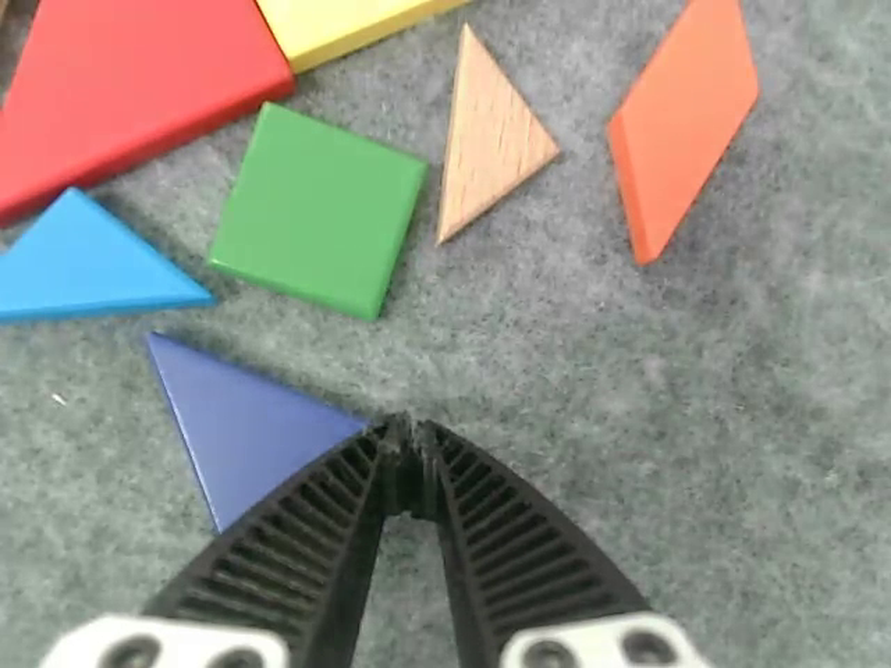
Input: Seen from behind a backlit sign showing this photo, does the yellow triangle near [316, 31] appear to the left or right of the tan triangle near [499, 145]?
(A) left
(B) right
Output: (B)
Input: If I want a cropped picture showing the red triangle near [119, 82] without the green square, should I cut from the right or left side?
(A) left
(B) right
Output: (B)
Input: After the tan triangle near [499, 145] and the yellow triangle near [316, 31] trade places, the tan triangle near [499, 145] ends up on which side of where it started in the image, right or left?
(A) right
(B) left
Output: (B)
Input: Which word wrongly describes where the green square is relative to the red triangle near [119, 82], left or right?
(A) left
(B) right
Output: (A)
